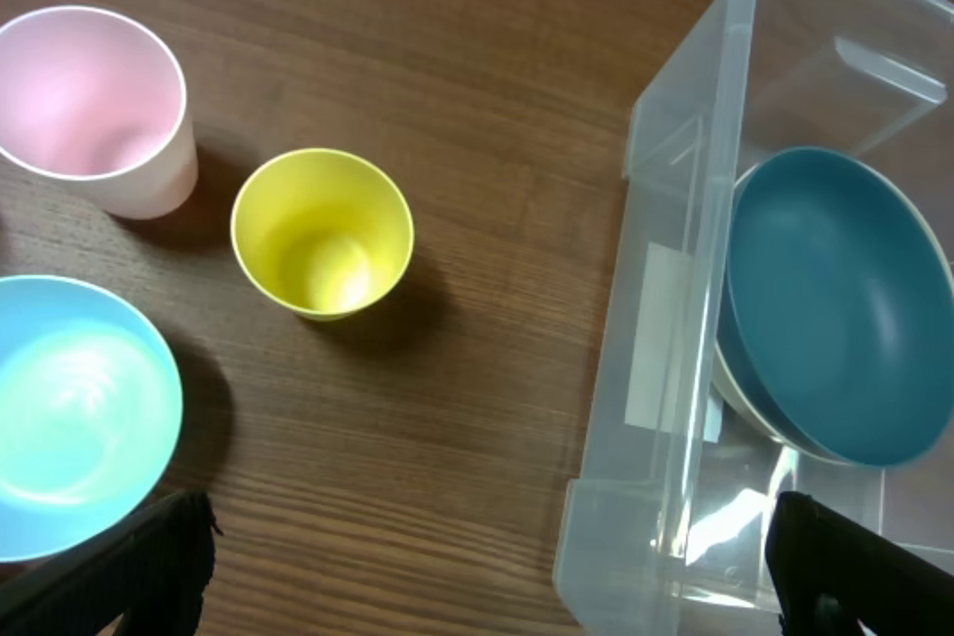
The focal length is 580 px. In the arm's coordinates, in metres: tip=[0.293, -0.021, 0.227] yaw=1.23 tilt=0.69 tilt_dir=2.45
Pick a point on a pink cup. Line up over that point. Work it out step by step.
Pink cup: at (77, 90)
Spot straight below the gripper: (374, 454)
Offset right in the picture ≈ -0.151 m
Offset up in the picture ≈ 0.170 m
Picture right, in the arm's axes = (cos(yaw), sin(yaw)) = (cos(1.23), sin(1.23)) = (0.334, 0.942)
Picture up, in the arm's axes = (-sin(yaw), cos(yaw)) = (-0.942, 0.334)
Move = offset right * picture right + offset up * picture up = -0.151 * (0.334, 0.942) + 0.170 * (-0.942, 0.334) = (-0.211, -0.085) m
Target = tip + move = (0.293, -0.021) + (-0.211, -0.085) = (0.082, -0.106) m
Distance to move = sqrt((-0.211)^2 + (-0.085)^2) = 0.227 m
Lined up already (within 0.02 m)? 0.227 >= 0.02, so no
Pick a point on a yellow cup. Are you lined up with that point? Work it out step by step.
Yellow cup: at (320, 217)
Spot straight below the gripper: (374, 454)
Offset right in the picture ≈ -0.036 m
Offset up in the picture ≈ 0.126 m
Picture right, in the arm's axes = (cos(yaw), sin(yaw)) = (cos(1.23), sin(1.23)) = (0.334, 0.942)
Picture up, in the arm's axes = (-sin(yaw), cos(yaw)) = (-0.942, 0.334)
Move = offset right * picture right + offset up * picture up = -0.036 * (0.334, 0.942) + 0.126 * (-0.942, 0.334) = (-0.131, 0.008) m
Target = tip + move = (0.293, -0.021) + (-0.131, 0.008) = (0.162, -0.013) m
Distance to move = sqrt((-0.131)^2 + 0.008^2) = 0.131 m
Lined up (within 0.02 m)? 0.131 >= 0.02, so no
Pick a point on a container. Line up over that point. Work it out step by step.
Container: at (876, 75)
Spot straight below the gripper: (374, 454)
Offset right in the picture ≈ 0.243 m
Offset up in the picture ≈ 0.201 m
Picture right, in the arm's axes = (cos(yaw), sin(yaw)) = (cos(1.23), sin(1.23)) = (0.334, 0.942)
Picture up, in the arm's axes = (-sin(yaw), cos(yaw)) = (-0.942, 0.334)
Move = offset right * picture right + offset up * picture up = 0.243 * (0.334, 0.942) + 0.201 * (-0.942, 0.334) = (-0.108, 0.296) m
Target = tip + move = (0.293, -0.021) + (-0.108, 0.296) = (0.185, 0.275) m
Distance to move = sqrt((-0.108)^2 + 0.296^2) = 0.315 m
Lined up already (within 0.02 m)? 0.315 >= 0.02, so no
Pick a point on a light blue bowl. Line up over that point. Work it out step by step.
Light blue bowl: at (50, 376)
Spot straight below the gripper: (374, 454)
Offset right in the picture ≈ -0.159 m
Offset up in the picture ≈ 0.037 m
Picture right, in the arm's axes = (cos(yaw), sin(yaw)) = (cos(1.23), sin(1.23)) = (0.334, 0.942)
Picture up, in the arm's axes = (-sin(yaw), cos(yaw)) = (-0.942, 0.334)
Move = offset right * picture right + offset up * picture up = -0.159 * (0.334, 0.942) + 0.037 * (-0.942, 0.334) = (-0.088, -0.137) m
Target = tip + move = (0.293, -0.021) + (-0.088, -0.137) = (0.205, -0.158) m
Distance to move = sqrt((-0.088)^2 + (-0.137)^2) = 0.163 m
Lined up already (within 0.02 m)? 0.163 >= 0.02, so no
